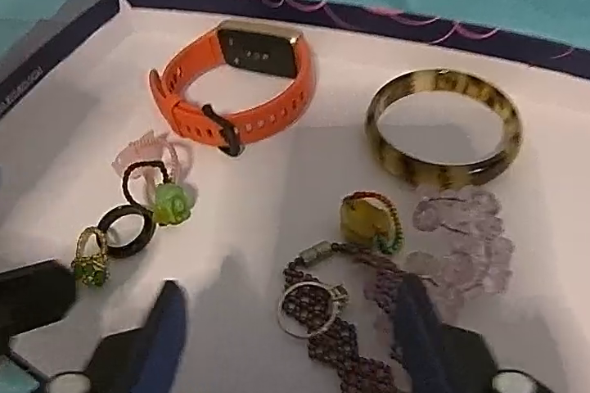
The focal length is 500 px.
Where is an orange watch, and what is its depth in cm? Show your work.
Location: (245, 45)
Edges: (172, 128), (305, 42)
Size in the image = sqrt((305 - 172)**2 + (128 - 42)**2) = 158 px
Actual size ~ 6.7 cm
Distance = focal length * actual size / size in the image = 500 * 6.7 / 158 = 21.2 cm
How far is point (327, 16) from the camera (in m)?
0.221
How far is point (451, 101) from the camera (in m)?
0.204
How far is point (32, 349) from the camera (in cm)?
15.0
